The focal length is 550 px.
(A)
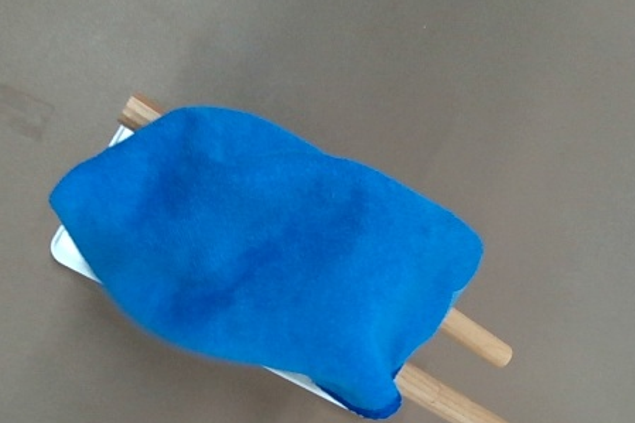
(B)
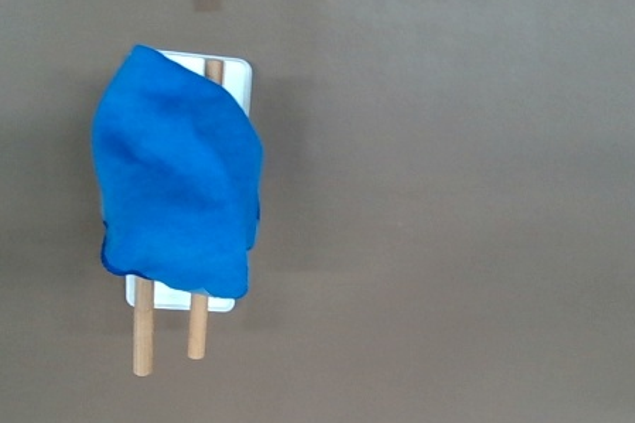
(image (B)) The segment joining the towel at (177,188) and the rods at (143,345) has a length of 13.3 cm.
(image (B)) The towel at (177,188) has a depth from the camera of 36.1 cm.
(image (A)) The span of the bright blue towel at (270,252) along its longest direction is 15.3 cm.
